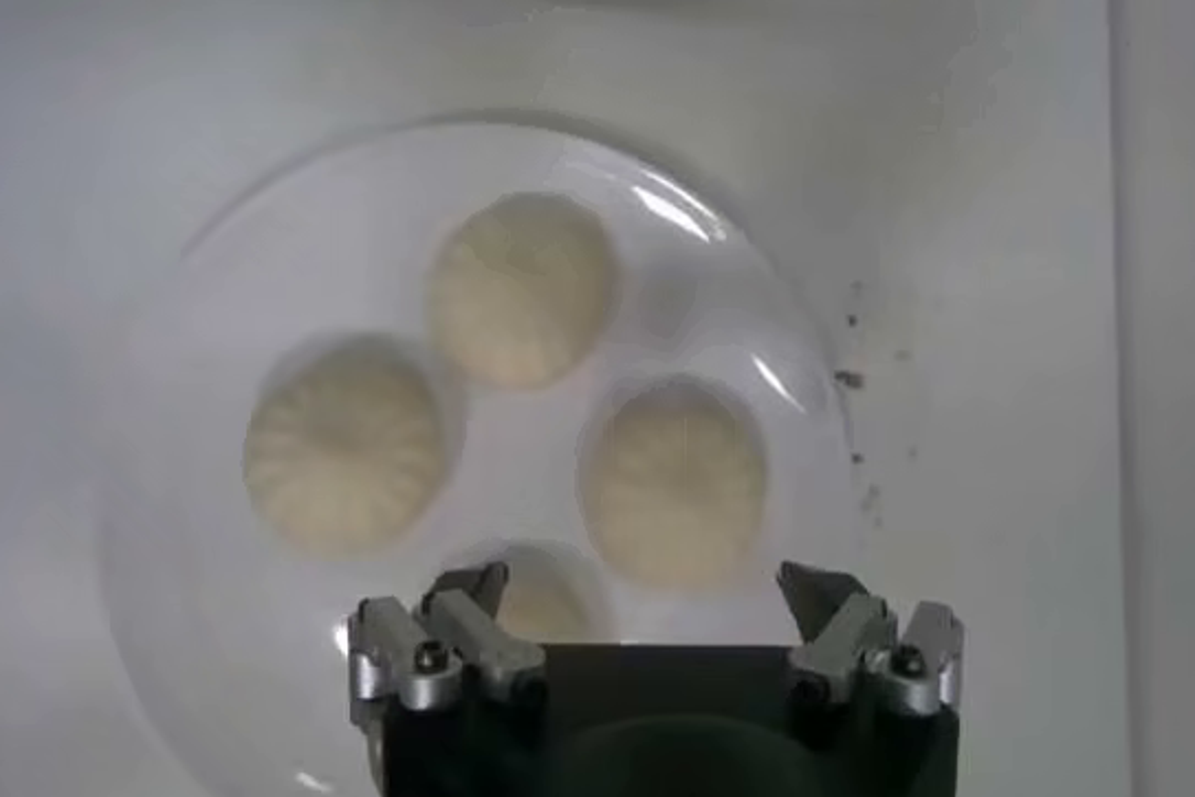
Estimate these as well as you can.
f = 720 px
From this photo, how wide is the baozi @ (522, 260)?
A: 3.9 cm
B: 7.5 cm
B
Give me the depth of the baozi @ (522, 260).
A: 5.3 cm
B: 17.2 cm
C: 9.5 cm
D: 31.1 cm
D
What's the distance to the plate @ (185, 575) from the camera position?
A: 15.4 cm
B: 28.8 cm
B
